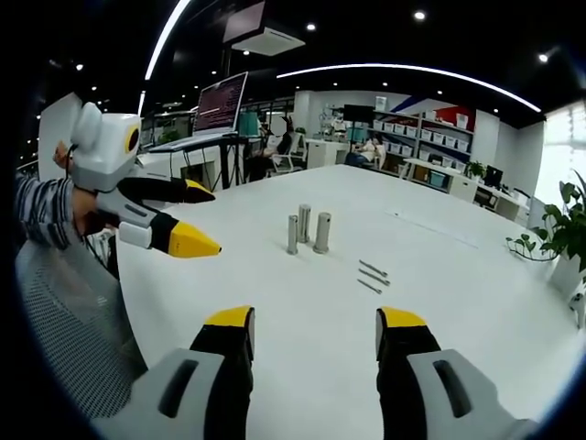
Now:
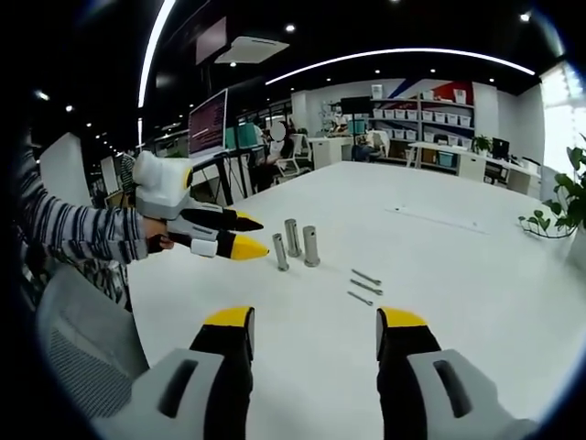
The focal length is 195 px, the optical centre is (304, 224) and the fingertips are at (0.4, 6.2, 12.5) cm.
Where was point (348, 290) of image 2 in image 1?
[357, 277]
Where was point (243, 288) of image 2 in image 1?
[248, 270]
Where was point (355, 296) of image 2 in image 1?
[364, 283]
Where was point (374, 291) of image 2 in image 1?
[381, 282]
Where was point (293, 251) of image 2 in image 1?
[302, 237]
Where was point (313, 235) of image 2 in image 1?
[328, 221]
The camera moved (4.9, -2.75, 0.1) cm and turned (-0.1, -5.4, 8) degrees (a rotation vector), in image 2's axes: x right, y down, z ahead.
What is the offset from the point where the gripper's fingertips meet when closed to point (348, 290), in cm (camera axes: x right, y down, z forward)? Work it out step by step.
In image 1: (357, 277)
Lens distortion: small
Corrected for the turn = (357, 277) rotated by (0.1, 5.4, -8) degrees = (384, 269)
Parallax in x = 384 − 348 = 36 px
Pixels from centre = 384 − 304 = 80 px
Depth = (focal length × move right − pixels from centre × move ahead) ÷ parallax = (195 × 4.9 − 80 × 0.1) ÷ 36 = (955.5 − 8) ÷ 36 = 947.5 ÷ 36 = 26.3 cm
Right of the camera ≈ 6.3 cm
Down from the camera ≈ 9.4 cm
From the fingertips = (right, down, depth) − fingertips = (6.3, 9.4, 26.3) − (0.4, 6.2, 12.5) = (5.9, 3.2, 13.8) cm
Between the fingers? no
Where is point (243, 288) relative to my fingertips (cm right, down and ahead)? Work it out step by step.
In image 1: (248, 270)
Lens distortion: too large to triangulate
Depth by eye ≈ 27.5 cm
Right of the camera ≈ -9.3 cm
Down from the camera ≈ 9.7 cm
From the fingertips = (right, down, depth) − fingertips = (-9.3, 9.7, 27.5) − (0.4, 6.2, 12.5) = (-9.7, 3.5, 15.0) cm
Between the fingers? no
